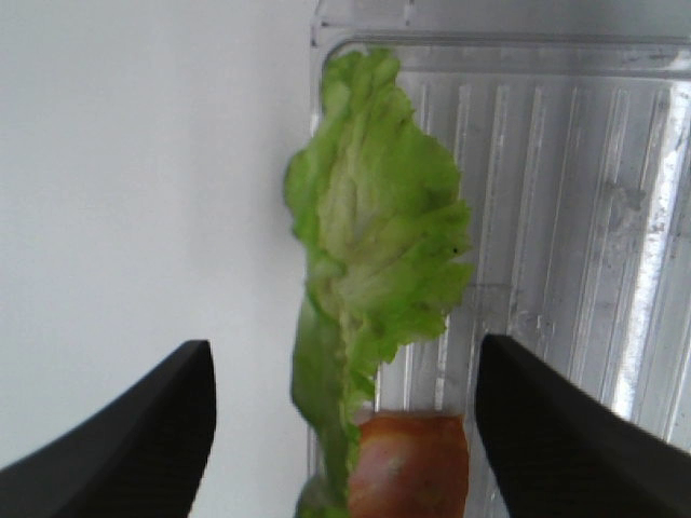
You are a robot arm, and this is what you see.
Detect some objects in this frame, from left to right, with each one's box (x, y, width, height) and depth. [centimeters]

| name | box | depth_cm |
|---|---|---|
| green lettuce leaf | [284, 50, 188, 468] | 15.3 |
| clear plastic container | [312, 0, 379, 517] | 16.1 |
| red tomato | [349, 415, 120, 103] | 19.1 |

